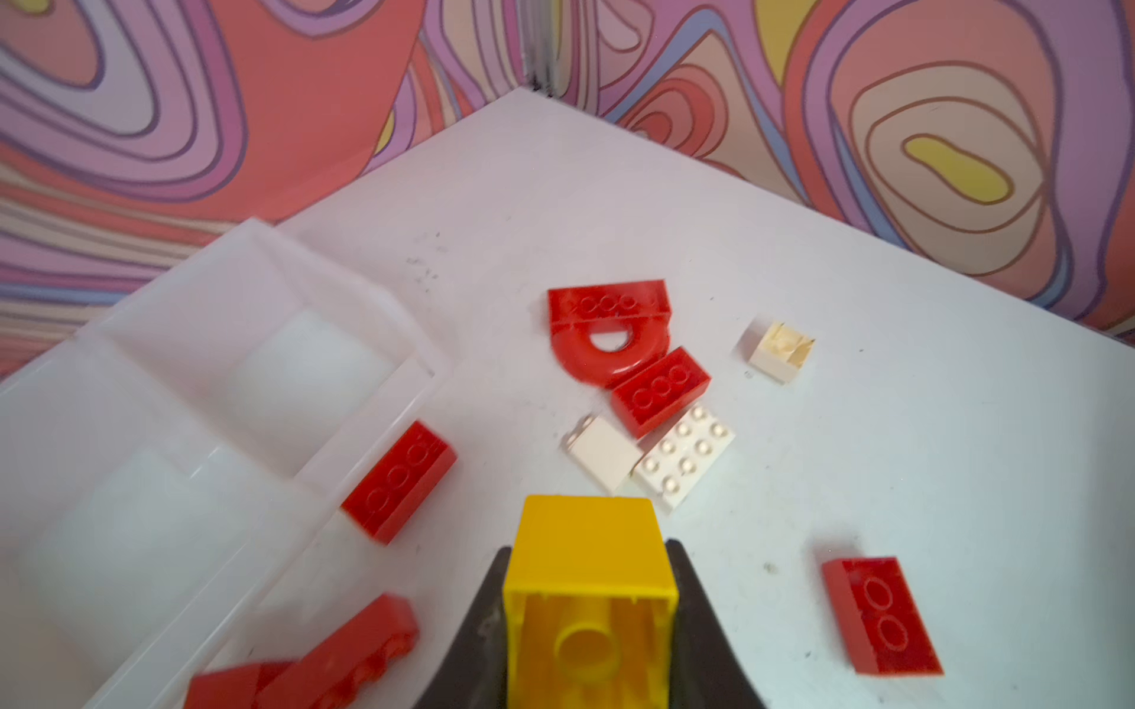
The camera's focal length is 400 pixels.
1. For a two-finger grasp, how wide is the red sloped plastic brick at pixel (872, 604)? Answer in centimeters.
Best guess: 3.9 cm.
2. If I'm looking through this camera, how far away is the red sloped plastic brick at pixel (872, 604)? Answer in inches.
Maybe 8.1 in.
